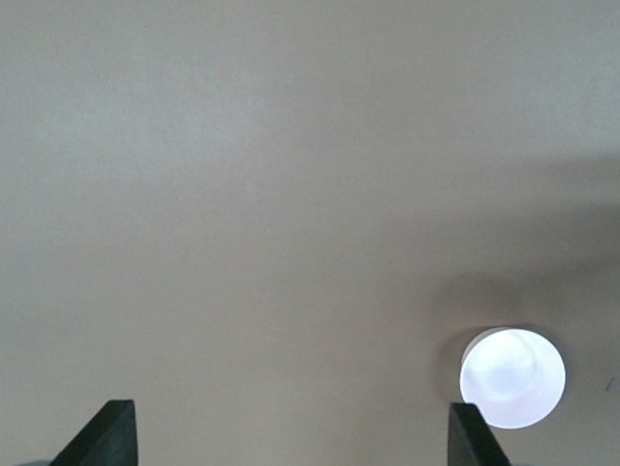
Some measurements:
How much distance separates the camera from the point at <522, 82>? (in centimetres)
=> 58.1 cm
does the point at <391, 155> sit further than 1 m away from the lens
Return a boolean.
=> false
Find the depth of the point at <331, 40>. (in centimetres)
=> 58.6 cm
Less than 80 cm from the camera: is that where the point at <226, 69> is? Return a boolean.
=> true
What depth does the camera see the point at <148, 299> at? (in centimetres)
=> 64.3 cm
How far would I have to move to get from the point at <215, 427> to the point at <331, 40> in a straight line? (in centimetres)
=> 48.3 cm
